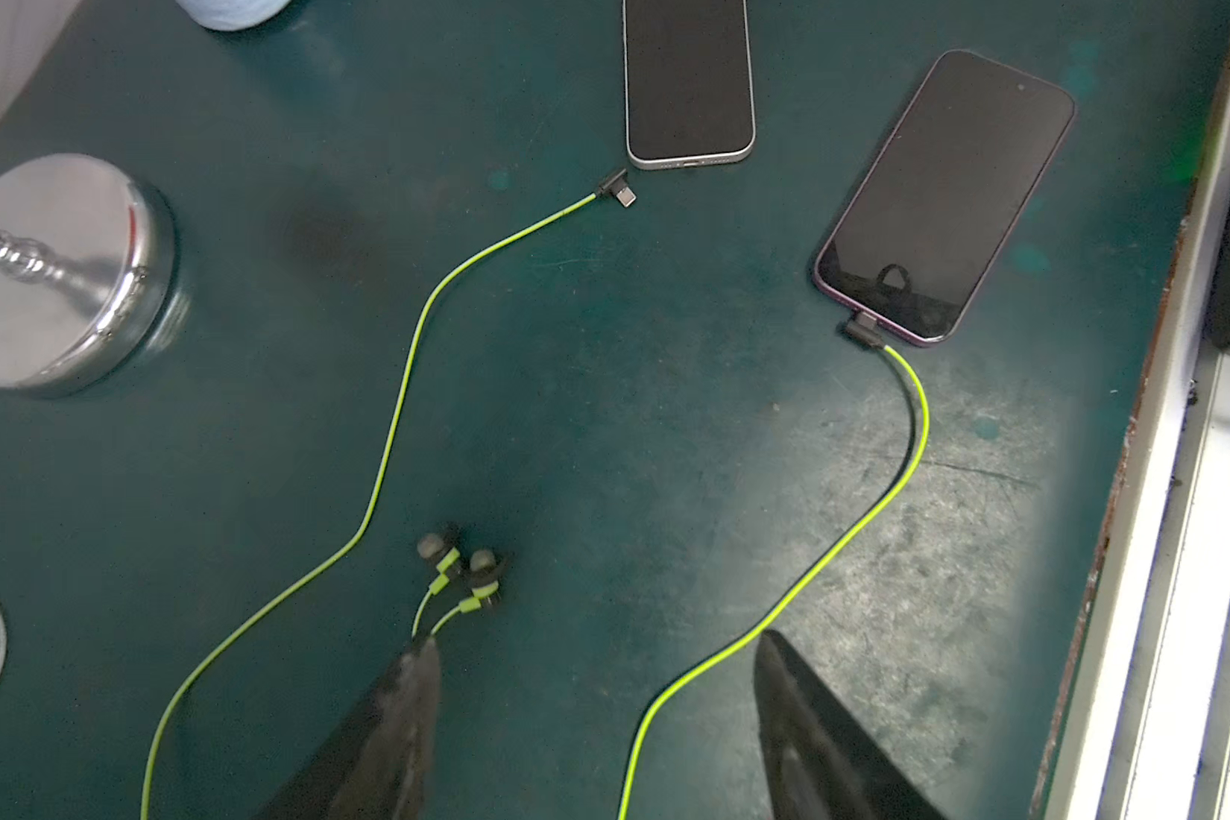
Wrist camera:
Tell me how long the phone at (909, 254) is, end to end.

~0.151 m.

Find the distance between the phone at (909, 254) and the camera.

~0.251 m.

